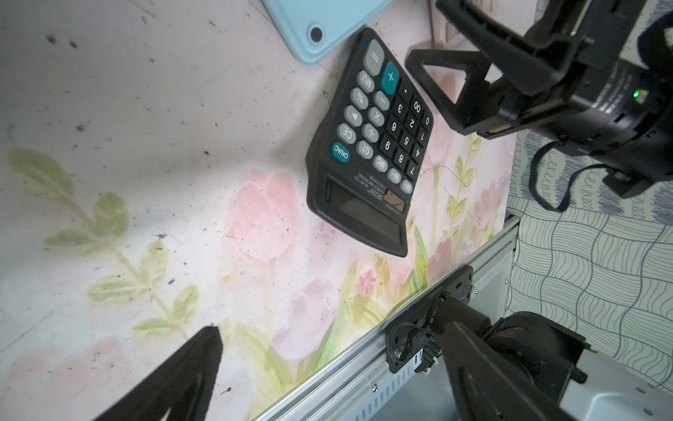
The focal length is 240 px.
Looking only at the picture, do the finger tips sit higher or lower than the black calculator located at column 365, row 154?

lower

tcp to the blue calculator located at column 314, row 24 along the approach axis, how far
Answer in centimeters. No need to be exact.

12 centimeters

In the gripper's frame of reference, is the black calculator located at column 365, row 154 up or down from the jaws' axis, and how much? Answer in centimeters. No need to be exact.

4 centimeters up

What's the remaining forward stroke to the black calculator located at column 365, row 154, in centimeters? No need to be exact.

11 centimeters

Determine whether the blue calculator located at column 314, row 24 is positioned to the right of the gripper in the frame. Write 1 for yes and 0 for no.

0

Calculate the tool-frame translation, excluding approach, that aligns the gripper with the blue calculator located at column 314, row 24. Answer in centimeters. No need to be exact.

1 centimeter left and 12 centimeters up

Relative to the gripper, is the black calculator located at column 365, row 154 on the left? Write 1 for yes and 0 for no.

0

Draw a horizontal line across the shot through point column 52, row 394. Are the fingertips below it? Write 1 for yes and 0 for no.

0

